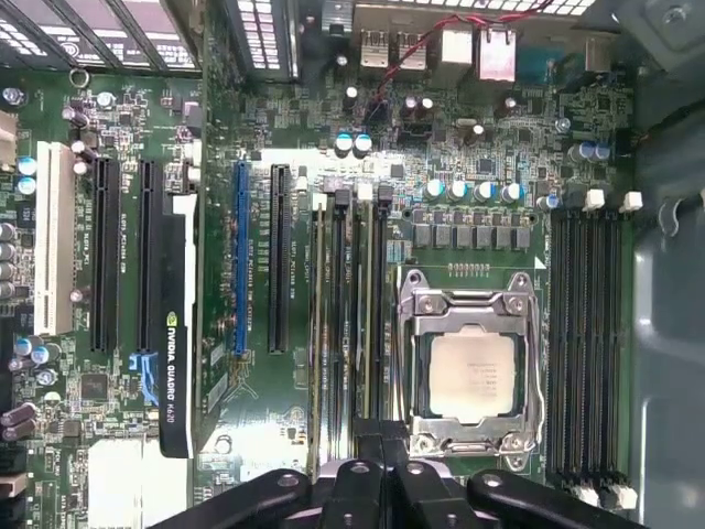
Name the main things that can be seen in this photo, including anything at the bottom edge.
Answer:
Motherboard, graphics card, CPU, memory sticks, red wire, black gripper
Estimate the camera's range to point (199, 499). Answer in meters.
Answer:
about 0.211 m
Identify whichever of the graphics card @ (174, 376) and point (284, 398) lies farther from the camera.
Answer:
point (284, 398)
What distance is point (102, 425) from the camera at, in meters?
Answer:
about 0.207 m
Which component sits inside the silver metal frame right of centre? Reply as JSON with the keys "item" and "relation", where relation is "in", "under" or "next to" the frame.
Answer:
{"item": "cpu", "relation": "in"}
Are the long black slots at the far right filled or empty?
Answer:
Empty
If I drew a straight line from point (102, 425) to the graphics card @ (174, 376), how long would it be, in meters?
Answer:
about 0.097 m
